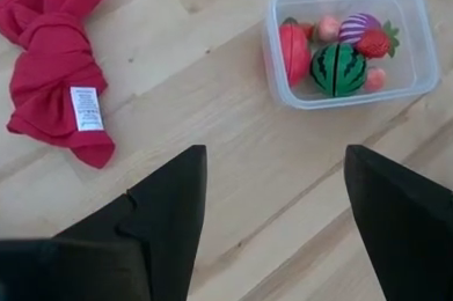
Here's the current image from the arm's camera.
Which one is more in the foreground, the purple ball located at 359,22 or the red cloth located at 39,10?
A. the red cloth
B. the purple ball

A

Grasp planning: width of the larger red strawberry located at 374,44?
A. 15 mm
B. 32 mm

B

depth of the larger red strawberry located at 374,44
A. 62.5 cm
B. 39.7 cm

B

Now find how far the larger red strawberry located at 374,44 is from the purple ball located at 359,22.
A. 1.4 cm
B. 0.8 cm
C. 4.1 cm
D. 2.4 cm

C

